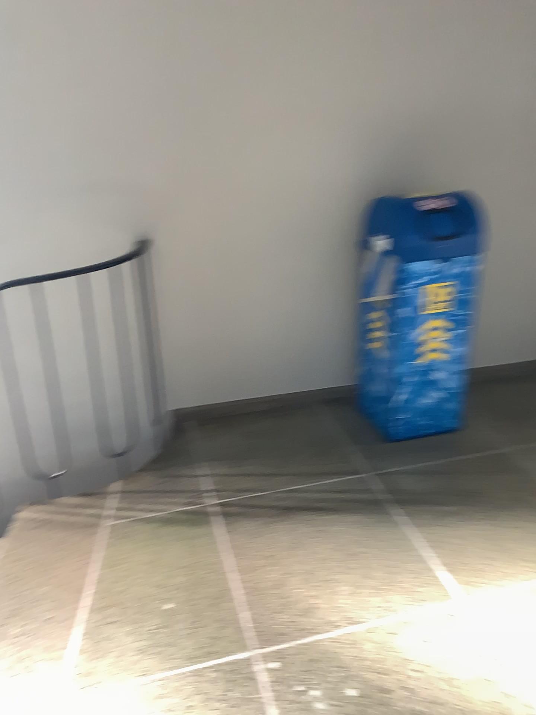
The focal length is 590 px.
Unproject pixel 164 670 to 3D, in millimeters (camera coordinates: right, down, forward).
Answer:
(-293, 882, 1667)

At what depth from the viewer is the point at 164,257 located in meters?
2.68

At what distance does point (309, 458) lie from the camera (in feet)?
8.64

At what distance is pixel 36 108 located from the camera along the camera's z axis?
233 cm

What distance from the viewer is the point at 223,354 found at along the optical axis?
2924 millimetres

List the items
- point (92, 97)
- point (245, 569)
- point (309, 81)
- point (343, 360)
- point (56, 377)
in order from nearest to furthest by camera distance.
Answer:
point (245, 569) < point (92, 97) < point (309, 81) < point (56, 377) < point (343, 360)

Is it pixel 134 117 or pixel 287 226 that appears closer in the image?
pixel 134 117

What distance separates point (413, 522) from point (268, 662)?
799 millimetres

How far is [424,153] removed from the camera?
2.79m

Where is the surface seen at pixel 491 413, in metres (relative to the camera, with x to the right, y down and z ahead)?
(1.11, 0.29, 2.96)

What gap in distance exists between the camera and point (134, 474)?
2598mm

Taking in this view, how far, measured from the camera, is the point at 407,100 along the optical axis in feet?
8.76

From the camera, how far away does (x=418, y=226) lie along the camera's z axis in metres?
2.39

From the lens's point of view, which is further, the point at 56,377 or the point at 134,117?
the point at 56,377

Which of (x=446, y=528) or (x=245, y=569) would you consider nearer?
(x=245, y=569)

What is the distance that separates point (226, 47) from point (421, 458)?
6.25 ft

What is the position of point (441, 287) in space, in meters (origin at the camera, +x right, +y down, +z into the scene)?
(0.72, -0.28, 2.49)

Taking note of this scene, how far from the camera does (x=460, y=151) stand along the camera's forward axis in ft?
9.26

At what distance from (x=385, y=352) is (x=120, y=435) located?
1.35 metres

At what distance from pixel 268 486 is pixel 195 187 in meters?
1.32

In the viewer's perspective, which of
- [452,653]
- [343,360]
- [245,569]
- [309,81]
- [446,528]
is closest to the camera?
[452,653]

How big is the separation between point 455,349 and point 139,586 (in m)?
1.64

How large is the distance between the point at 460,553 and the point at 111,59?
226cm
